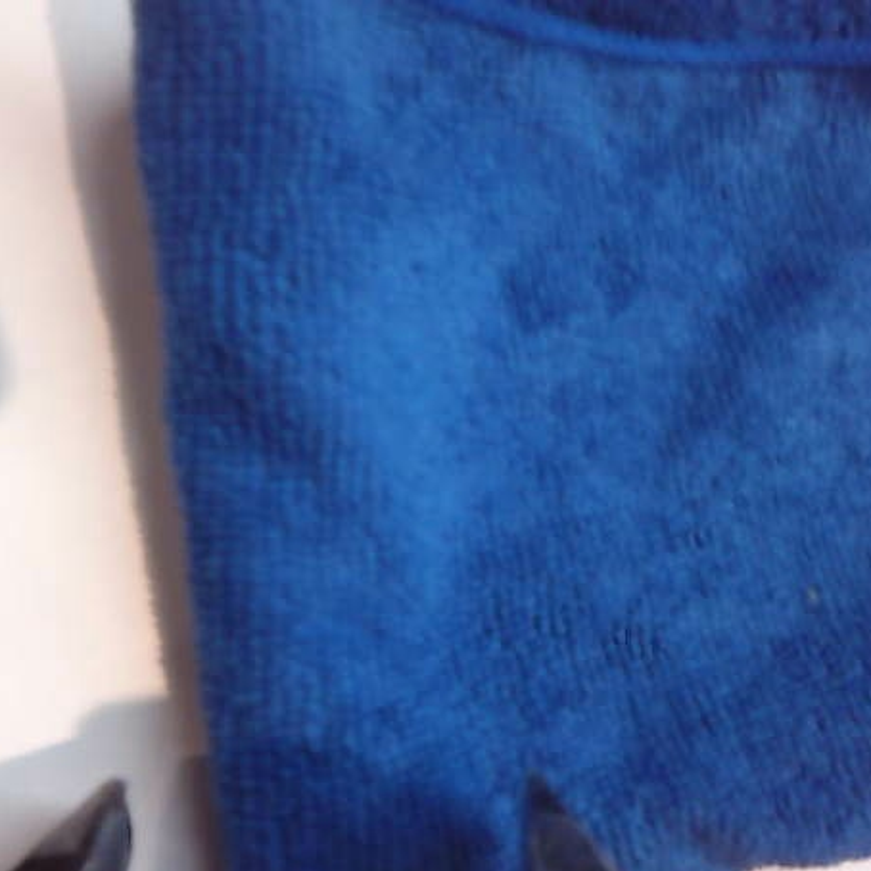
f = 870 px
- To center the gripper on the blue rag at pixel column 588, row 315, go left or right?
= right
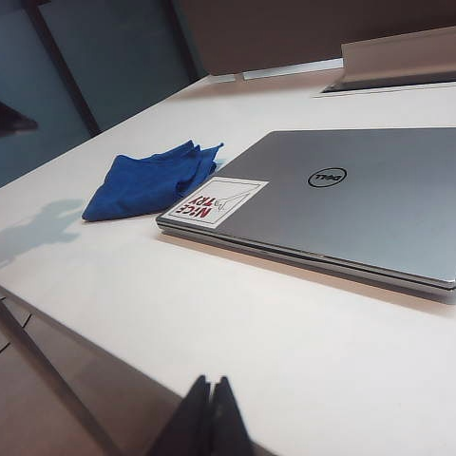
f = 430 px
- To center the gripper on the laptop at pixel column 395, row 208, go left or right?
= right
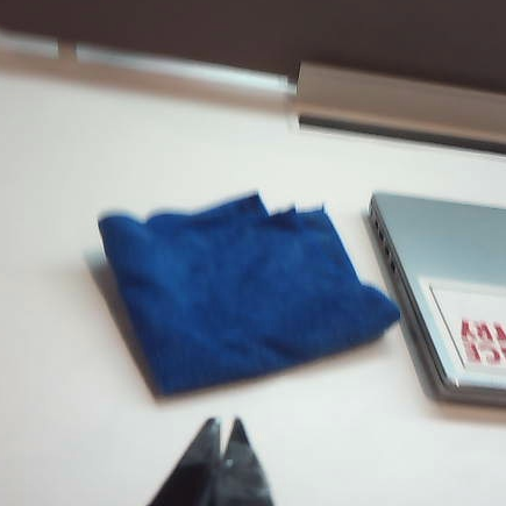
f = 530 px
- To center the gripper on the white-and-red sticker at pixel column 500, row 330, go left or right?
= right
